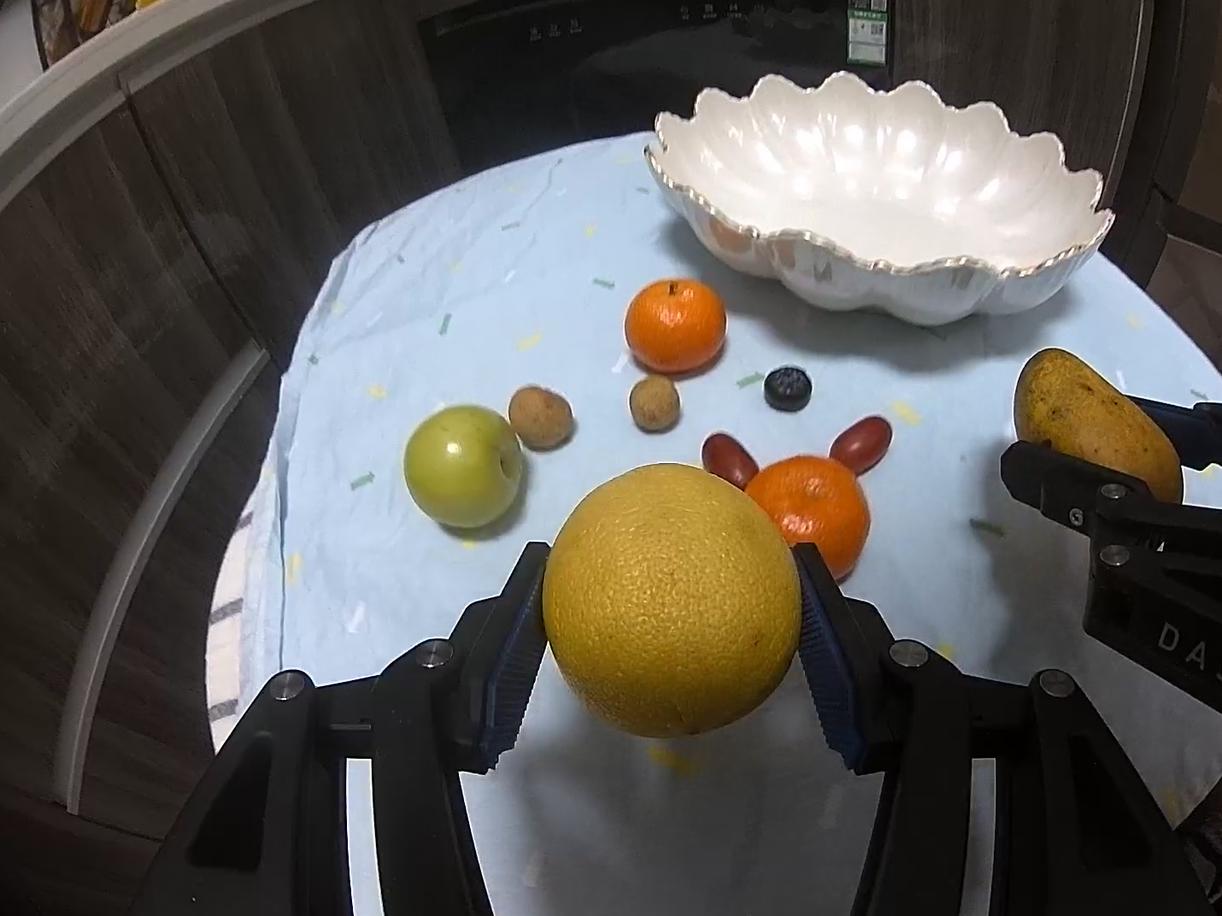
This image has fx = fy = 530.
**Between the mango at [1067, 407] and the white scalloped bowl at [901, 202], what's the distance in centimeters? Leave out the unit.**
25.0

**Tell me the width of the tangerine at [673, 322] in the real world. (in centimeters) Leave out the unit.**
4.5

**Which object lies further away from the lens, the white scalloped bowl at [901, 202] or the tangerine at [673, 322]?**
white scalloped bowl

